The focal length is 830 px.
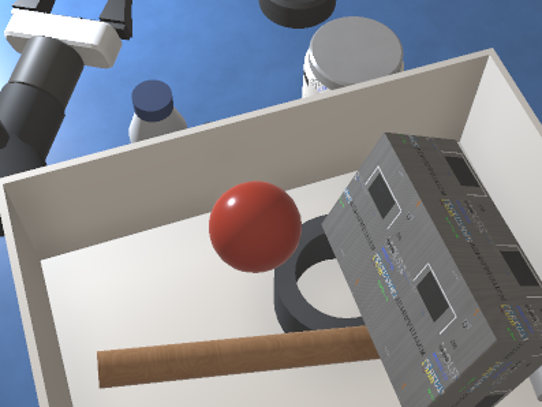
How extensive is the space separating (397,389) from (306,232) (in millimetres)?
161

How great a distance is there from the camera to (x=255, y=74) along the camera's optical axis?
31.82 inches

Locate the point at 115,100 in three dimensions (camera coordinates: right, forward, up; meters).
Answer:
(-0.148, 0.790, 0.098)

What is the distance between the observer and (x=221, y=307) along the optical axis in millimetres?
673

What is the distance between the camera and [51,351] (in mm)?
594

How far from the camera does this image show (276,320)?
2.189 feet

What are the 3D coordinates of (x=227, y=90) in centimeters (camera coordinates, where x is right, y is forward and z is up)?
(-4.2, 79.7, 10.8)

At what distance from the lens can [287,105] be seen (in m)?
0.635

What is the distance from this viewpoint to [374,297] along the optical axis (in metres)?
0.567

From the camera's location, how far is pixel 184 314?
669 mm

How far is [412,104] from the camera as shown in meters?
0.687

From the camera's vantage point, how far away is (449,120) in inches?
28.63

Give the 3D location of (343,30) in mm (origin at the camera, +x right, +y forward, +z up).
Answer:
(62, 709, 147)

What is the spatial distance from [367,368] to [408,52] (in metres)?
0.336
